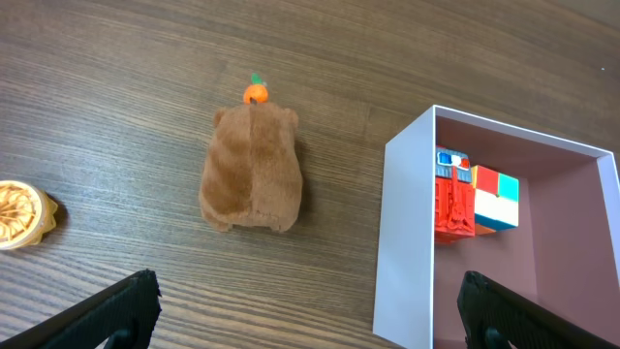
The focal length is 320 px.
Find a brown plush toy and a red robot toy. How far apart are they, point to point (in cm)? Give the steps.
Brown plush toy: at (250, 169), depth ≈ 21.6 cm
Red robot toy: at (450, 206), depth ≈ 26.2 cm
Offset in the image plane ≈ 16.1 cm
Depth offset = 26.2 − 21.6 = 4.6 cm
Straight-line distance = √(offset in the image plane² + depth offset²) = √(16.1² + 4.6²) = 16.7 cm
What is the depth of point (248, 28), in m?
0.351
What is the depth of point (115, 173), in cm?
27.7
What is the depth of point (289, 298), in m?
0.279
